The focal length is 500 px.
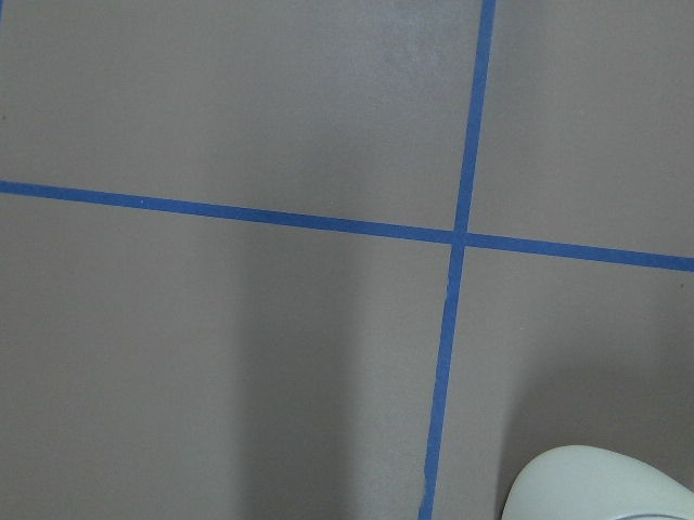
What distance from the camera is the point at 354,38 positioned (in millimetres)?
390

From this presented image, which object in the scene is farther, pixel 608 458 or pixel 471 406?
pixel 471 406

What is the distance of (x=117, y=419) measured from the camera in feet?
1.324

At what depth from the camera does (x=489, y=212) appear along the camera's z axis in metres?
0.379

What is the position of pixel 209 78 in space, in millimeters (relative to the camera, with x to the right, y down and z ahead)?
(-110, -144, 400)

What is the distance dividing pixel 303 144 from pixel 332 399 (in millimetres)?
200

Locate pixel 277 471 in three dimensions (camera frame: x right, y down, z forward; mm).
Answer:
(-55, 168, 392)

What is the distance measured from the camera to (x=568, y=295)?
1.228ft

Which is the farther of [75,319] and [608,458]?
[75,319]

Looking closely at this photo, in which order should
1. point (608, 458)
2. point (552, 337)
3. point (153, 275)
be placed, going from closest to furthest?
point (608, 458) → point (552, 337) → point (153, 275)

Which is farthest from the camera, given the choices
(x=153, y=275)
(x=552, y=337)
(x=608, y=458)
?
(x=153, y=275)

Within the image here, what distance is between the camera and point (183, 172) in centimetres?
40.1

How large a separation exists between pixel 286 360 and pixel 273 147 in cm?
16.7

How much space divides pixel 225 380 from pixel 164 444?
0.072 m

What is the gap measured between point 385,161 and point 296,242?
93 mm

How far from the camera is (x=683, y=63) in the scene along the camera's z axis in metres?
0.368

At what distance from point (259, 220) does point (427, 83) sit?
0.168 meters

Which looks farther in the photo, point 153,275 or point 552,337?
point 153,275

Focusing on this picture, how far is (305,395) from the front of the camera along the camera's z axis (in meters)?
0.390

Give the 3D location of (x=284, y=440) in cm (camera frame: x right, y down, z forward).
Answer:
(-4.9, 14.3, 39.1)

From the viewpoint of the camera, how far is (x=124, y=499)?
0.403m

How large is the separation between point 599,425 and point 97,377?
393 mm

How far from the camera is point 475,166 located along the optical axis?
14.98 inches
